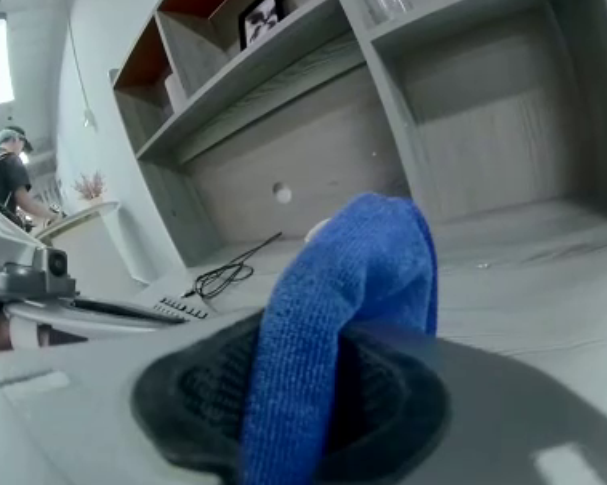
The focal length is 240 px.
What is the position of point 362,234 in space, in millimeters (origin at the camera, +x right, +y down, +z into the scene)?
(23, -3, 93)

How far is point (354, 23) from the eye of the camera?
0.586 ft

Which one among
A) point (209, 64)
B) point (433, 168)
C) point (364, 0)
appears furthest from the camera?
point (209, 64)

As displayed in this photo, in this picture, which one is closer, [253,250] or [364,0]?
[364,0]

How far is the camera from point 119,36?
2.005 ft

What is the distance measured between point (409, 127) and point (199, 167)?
572 millimetres

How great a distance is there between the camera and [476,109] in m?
0.267

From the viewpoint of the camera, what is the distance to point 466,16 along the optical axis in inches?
6.44

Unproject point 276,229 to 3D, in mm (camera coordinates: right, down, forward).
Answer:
(-67, -30, 591)

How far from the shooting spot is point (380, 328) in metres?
0.091

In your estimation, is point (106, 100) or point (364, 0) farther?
point (106, 100)

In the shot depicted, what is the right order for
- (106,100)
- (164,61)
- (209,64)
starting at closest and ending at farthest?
(209,64)
(164,61)
(106,100)

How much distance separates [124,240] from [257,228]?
1.639 meters

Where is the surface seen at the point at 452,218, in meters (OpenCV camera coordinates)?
(0.243, -0.031, 0.361)

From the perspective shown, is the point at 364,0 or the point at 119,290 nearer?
the point at 364,0

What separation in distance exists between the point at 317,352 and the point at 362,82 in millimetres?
386

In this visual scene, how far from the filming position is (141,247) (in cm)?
143.8

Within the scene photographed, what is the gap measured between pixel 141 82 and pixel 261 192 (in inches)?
19.32

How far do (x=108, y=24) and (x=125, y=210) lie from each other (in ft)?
3.517

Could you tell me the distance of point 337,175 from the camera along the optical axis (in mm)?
438

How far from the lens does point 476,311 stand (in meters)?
0.204

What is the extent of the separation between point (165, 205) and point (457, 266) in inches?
26.42

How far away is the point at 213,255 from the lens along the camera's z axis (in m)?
0.681
